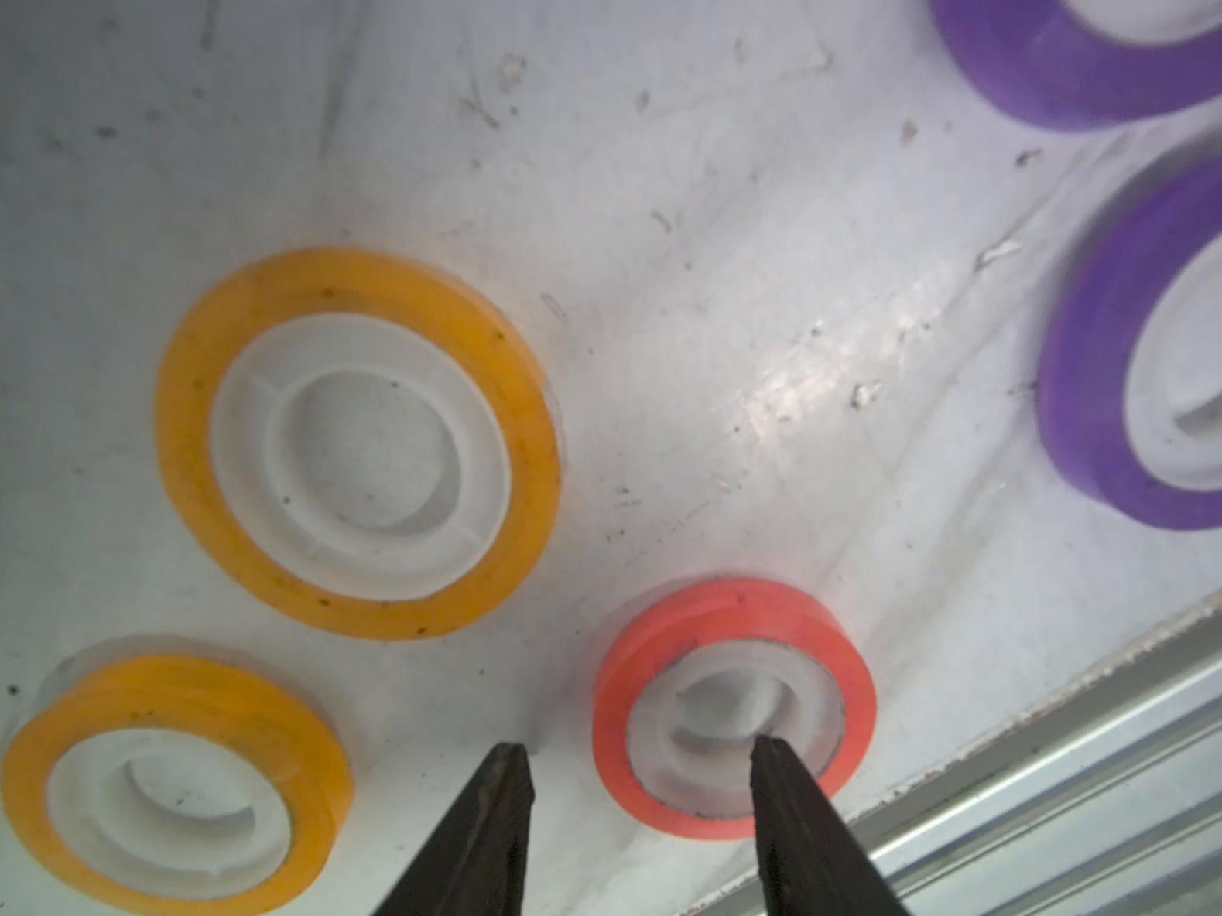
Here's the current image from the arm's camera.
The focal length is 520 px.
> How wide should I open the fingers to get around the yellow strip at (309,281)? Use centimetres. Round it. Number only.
6
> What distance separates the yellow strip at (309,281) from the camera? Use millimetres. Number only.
65
